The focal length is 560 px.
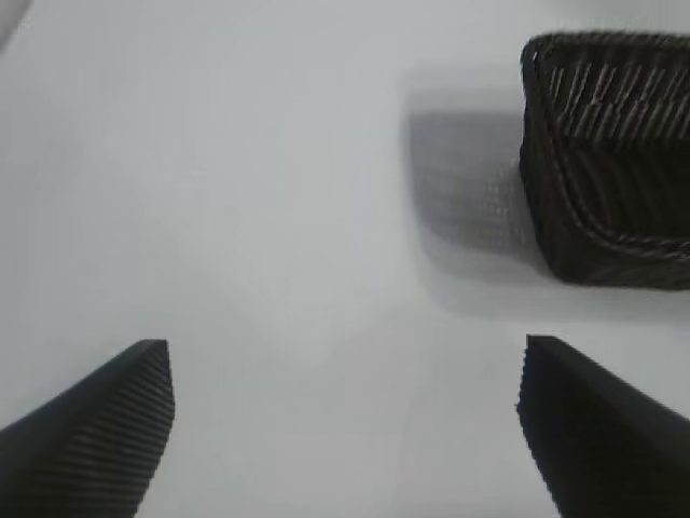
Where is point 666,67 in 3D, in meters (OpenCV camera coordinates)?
(0.242, -0.136, 0.431)

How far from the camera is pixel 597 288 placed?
1.365 feet

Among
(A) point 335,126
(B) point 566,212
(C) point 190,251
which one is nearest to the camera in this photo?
(B) point 566,212

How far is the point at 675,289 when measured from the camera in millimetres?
413

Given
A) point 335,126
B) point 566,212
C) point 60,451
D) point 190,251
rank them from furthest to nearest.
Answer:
point 335,126, point 190,251, point 566,212, point 60,451

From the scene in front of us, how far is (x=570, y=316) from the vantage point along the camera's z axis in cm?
40.1

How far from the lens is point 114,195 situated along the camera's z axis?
438 millimetres

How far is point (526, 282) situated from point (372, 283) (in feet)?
0.38

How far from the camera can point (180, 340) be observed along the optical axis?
14.58 inches

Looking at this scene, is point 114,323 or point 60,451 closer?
point 60,451

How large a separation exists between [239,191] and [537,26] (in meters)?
0.39

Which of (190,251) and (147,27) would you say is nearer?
(190,251)

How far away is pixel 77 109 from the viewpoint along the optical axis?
491mm

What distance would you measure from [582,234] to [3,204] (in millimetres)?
412

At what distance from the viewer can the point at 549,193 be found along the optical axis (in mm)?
364

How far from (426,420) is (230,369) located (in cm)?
12.9

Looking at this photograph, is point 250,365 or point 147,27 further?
point 147,27

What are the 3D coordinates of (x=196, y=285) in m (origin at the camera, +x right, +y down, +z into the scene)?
(-0.110, 0.028, 0.396)

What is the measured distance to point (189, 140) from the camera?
0.48 m

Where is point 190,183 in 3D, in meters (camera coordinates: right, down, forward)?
(-0.130, -0.050, 0.451)

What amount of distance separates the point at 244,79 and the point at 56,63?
0.17m

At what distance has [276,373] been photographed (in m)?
0.36

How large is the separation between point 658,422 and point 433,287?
324 mm
